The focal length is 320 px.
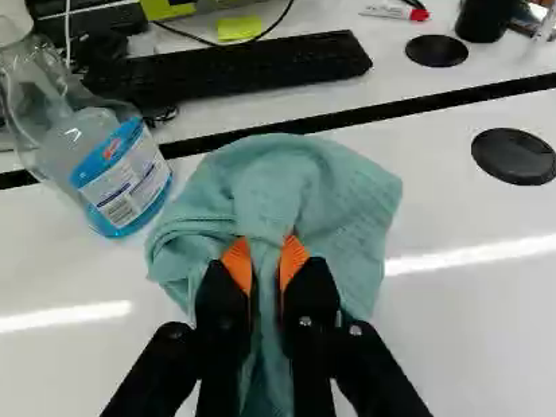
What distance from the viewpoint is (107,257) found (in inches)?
13.78

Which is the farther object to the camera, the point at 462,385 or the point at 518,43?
the point at 518,43

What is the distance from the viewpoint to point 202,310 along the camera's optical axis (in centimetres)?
12.3

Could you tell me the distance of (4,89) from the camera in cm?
22.5

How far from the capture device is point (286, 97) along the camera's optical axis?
18.48 inches

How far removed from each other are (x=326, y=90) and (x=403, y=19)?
234 mm

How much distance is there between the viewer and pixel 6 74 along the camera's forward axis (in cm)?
21.7

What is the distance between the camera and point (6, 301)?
0.329m

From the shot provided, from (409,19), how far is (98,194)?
0.572 metres

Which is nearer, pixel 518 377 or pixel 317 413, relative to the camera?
pixel 317 413

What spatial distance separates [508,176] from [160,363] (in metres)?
0.405

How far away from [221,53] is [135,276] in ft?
1.208

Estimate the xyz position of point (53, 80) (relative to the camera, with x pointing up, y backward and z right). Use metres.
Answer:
(0.100, -0.236, -0.175)

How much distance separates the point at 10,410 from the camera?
0.895ft

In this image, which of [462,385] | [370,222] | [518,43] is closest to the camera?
[370,222]

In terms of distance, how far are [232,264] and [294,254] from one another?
28 millimetres

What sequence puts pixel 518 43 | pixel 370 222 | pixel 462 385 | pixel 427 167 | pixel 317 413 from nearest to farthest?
pixel 317 413 → pixel 370 222 → pixel 462 385 → pixel 427 167 → pixel 518 43

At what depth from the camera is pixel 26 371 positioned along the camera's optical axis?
0.953 feet

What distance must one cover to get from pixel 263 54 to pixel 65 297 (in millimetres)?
423

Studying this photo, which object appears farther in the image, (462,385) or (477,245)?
(477,245)

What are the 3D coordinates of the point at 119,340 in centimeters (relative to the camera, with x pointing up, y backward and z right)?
(-12.5, -30.1, -15.0)

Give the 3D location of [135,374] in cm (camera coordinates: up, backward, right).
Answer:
(-5.5, -10.7, -4.8)

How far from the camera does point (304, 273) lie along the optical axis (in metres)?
0.138
